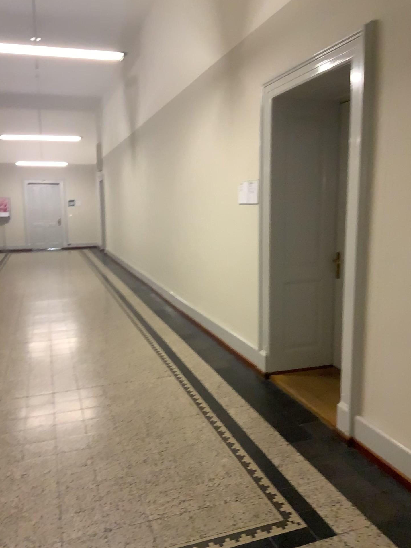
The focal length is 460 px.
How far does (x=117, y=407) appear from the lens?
3.44 metres

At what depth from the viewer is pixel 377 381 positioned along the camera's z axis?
2.73 meters

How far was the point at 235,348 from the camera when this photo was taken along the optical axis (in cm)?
459

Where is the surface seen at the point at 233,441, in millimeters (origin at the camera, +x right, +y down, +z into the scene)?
(177, 1065, 2931)

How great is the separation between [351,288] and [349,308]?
0.12 m

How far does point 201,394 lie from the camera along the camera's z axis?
12.0 ft

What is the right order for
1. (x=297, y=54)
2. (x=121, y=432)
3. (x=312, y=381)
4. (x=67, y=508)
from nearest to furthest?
(x=67, y=508)
(x=121, y=432)
(x=297, y=54)
(x=312, y=381)

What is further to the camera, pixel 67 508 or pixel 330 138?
pixel 330 138

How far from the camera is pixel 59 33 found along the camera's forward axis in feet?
13.0

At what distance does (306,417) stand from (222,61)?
3.55 m

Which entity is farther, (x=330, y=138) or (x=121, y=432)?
(x=330, y=138)

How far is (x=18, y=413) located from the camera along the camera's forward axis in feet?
11.0

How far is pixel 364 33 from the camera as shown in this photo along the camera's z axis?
2.62m

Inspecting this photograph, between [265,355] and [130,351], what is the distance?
4.81 ft

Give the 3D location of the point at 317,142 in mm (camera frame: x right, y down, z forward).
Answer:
(939, -1104, 3844)

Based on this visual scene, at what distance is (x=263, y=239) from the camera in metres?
3.85

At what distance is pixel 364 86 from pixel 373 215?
29.3 inches

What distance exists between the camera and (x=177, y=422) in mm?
3200

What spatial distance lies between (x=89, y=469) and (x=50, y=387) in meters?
1.33

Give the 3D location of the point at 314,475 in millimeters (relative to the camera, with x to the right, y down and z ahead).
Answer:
(612, 1128, 2578)

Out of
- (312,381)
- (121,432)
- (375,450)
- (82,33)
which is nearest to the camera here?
(375,450)

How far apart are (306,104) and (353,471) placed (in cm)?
276

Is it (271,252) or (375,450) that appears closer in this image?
(375,450)
